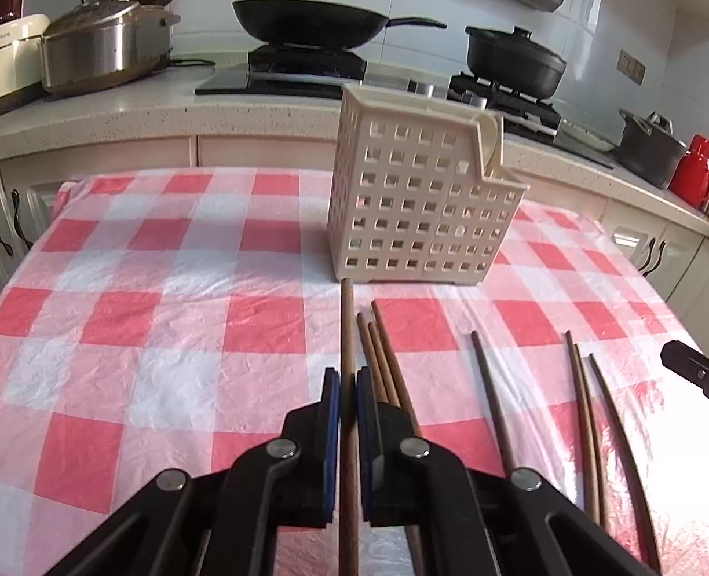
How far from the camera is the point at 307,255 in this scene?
1.069 feet

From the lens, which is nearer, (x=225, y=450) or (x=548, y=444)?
(x=225, y=450)

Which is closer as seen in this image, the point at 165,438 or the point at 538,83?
the point at 165,438

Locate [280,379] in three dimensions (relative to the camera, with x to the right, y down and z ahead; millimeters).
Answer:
(-47, 58, 218)

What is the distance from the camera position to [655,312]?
367 millimetres

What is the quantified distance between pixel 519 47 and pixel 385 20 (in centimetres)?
28.0

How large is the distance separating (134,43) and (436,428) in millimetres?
801

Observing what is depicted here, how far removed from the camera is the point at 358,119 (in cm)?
21.1

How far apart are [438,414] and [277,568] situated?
0.447ft

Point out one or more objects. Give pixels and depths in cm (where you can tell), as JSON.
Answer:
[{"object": "white slotted basket", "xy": [420, 206], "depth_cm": 26.1}, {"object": "brown chopstick", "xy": [347, 316]}, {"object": "wok", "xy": [308, 20], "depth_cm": 48.8}, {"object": "rice cooker", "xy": [100, 50], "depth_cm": 42.8}]

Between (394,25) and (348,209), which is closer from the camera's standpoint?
(348,209)

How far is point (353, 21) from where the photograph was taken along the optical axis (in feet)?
1.648

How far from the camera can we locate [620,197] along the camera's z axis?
21.87 inches

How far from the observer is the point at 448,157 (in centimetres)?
23.5

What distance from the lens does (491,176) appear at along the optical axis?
0.984 feet

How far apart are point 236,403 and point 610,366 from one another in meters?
0.325

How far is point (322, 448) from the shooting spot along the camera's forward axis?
2.99 inches

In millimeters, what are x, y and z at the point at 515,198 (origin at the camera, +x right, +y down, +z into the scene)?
(132, -73, 267)
